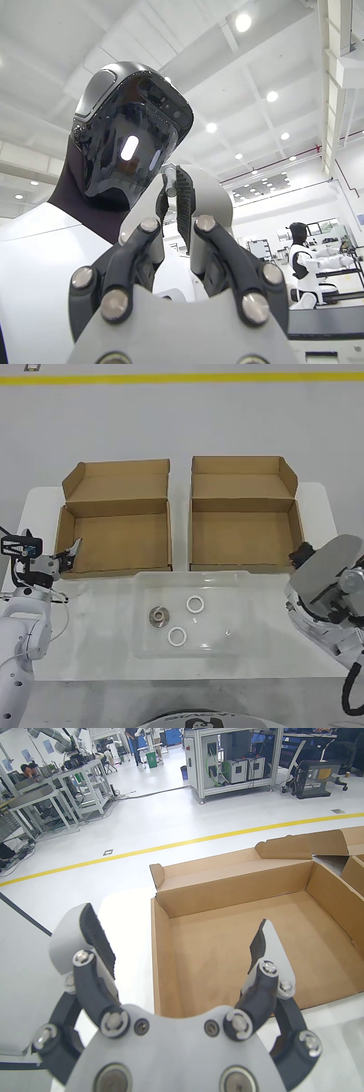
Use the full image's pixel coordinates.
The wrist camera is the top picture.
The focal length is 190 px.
- What's the camera's distance to point [258, 55] in m? No need to be exact.
- Around 3.5 metres.
- Let me know the depth of point [273, 139]. (Unit: m) No need to be exact.
- Around 5.7 metres.
- For this image, determine the depth of point [240, 53]. (Unit: m) No need to be exact.
- Around 3.4 metres.
- Work out how far point [134, 7] is from the camera's viewpoint. (Unit: m) No need to be exact.
- Around 2.6 metres.
- For the log: distance between point [205, 91] and point [273, 139] in m? No need to be exact.
- Around 3.0 metres.
- How far is it from point [356, 289] over to point [359, 170] in m? No need to be exact.
- Around 4.5 metres.
- Range to point [359, 170] in m? No need to be exact.
- Around 5.6 metres.
